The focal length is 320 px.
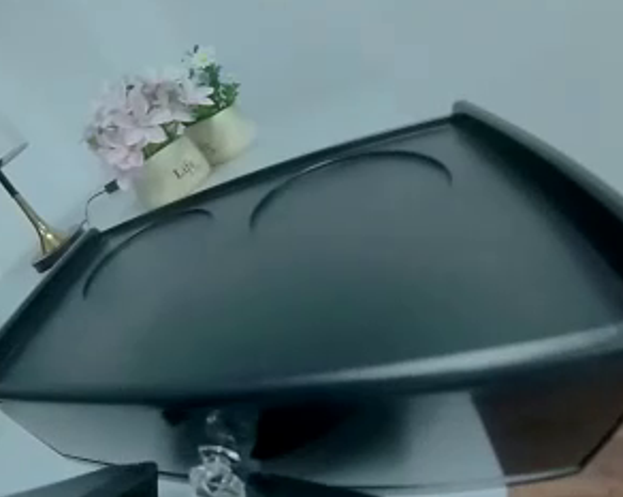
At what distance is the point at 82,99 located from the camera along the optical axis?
80.6 centimetres

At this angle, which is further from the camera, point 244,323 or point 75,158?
point 75,158

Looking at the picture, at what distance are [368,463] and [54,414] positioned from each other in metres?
0.12

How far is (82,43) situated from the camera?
0.71 metres

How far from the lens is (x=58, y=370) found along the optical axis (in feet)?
0.30

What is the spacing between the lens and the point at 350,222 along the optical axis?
12.7 cm

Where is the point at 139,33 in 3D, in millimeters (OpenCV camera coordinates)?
(-461, -690, 828)

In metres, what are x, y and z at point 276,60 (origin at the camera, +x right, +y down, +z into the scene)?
(-0.074, -0.556, 0.926)

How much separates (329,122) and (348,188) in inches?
14.80

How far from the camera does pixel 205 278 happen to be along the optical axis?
0.384ft

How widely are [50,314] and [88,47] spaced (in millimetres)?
971

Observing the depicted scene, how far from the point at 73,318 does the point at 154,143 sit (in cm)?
33.8

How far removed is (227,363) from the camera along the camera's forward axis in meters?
0.09

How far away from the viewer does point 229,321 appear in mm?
100

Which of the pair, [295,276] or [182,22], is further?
[182,22]

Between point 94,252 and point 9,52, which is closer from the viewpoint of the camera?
point 94,252

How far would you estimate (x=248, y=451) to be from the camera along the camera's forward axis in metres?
0.09

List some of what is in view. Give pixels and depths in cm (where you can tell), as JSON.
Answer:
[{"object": "small shiny packet", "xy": [214, 466]}, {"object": "black tray", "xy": [361, 265], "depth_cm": 11.1}]
